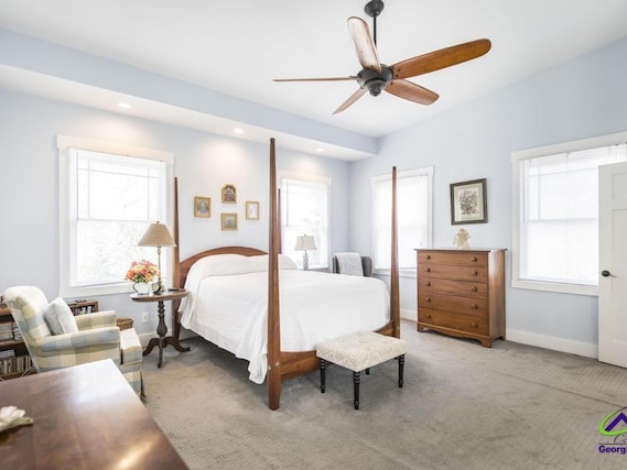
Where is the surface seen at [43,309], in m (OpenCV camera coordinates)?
(-1.90, 0.53, 2.50)

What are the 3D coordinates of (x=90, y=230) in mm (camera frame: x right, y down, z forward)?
(-2430, -47, 3882)

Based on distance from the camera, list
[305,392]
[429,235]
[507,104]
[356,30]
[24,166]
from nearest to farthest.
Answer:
[356,30], [305,392], [24,166], [507,104], [429,235]

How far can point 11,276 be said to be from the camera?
11.2 feet

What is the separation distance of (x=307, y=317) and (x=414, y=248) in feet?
9.61

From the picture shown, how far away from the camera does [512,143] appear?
14.3ft

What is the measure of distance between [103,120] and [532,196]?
198 inches

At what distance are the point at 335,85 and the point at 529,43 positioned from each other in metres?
1.96

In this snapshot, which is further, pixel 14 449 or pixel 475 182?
pixel 475 182

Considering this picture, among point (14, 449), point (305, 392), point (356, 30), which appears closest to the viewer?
point (14, 449)

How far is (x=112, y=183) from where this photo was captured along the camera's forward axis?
4037mm

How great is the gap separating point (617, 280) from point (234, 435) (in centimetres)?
373

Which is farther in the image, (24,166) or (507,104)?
(507,104)

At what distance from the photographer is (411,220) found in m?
5.58

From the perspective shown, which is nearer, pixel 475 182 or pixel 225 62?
pixel 225 62

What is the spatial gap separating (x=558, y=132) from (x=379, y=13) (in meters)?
2.58

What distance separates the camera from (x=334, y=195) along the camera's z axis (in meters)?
6.31

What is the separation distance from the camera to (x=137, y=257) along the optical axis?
417 cm

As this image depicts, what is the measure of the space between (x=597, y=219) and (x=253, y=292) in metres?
3.59

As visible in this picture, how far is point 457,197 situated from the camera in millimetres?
4920

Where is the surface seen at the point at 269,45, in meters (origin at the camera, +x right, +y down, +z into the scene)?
(-0.41, -1.77, 3.33)

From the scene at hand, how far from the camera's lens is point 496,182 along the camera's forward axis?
4.53m

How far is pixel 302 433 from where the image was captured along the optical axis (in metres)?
2.31
